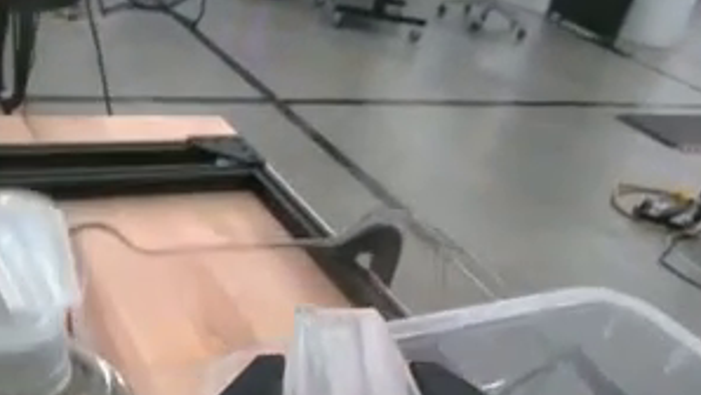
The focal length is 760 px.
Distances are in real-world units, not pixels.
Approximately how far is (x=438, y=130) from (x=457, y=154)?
0.916 ft

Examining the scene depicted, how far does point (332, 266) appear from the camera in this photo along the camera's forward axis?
2.136ft

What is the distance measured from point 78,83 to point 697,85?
4.475 meters

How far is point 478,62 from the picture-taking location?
5204 millimetres

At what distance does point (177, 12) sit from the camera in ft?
15.434

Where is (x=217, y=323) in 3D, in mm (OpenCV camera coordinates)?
(-99, 93, 553)

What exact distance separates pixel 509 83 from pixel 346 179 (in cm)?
211.6

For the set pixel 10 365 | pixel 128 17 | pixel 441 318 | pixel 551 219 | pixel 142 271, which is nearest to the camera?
pixel 10 365

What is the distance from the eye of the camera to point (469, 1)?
6.372 metres

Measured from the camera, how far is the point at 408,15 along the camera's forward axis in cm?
580.8

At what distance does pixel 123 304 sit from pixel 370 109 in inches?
136.81

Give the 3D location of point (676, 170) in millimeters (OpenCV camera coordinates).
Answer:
(1675, -130, 4158)

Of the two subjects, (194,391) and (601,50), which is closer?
(194,391)

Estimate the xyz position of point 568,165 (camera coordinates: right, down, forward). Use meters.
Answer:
(1.047, -0.146, 3.866)

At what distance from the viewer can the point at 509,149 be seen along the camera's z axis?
389.0cm

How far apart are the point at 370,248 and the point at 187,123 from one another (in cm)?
33.2

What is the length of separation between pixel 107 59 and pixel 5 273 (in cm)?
381.9

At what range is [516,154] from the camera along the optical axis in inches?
151.17

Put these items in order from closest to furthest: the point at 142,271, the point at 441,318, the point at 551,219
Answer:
the point at 441,318
the point at 142,271
the point at 551,219

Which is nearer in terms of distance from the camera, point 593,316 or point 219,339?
point 593,316

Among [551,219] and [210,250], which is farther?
[551,219]

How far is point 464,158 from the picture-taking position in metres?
3.656

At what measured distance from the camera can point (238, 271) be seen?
0.621 m
